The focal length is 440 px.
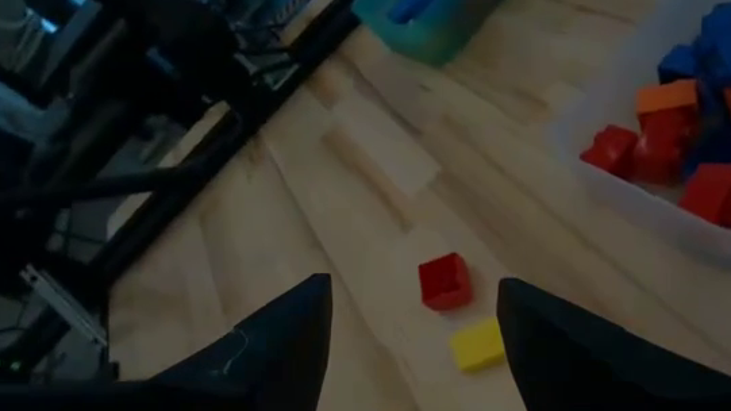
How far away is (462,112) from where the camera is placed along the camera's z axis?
16.20 inches

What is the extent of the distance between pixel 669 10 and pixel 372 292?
0.949ft

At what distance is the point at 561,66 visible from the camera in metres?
0.370

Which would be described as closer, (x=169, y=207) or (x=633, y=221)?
(x=633, y=221)

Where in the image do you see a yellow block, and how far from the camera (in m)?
(480, 345), 0.281 m

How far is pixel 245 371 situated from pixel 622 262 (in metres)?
0.272

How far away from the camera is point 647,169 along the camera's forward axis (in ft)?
0.876

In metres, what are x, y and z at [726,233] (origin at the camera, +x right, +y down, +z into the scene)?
(0.162, 0.012, 0.191)

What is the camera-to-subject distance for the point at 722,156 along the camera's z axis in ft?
0.785

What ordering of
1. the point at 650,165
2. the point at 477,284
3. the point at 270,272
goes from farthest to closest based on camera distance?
the point at 270,272 → the point at 477,284 → the point at 650,165

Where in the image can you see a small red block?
(445,280)

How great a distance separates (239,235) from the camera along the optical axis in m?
0.530

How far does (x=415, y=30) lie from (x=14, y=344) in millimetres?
786

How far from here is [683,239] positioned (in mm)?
253

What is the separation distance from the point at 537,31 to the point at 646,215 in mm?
226

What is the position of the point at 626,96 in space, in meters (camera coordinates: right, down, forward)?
(0.174, -0.073, 0.288)

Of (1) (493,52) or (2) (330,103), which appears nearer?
(1) (493,52)

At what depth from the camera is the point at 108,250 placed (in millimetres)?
688

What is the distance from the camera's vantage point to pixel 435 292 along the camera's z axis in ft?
1.012
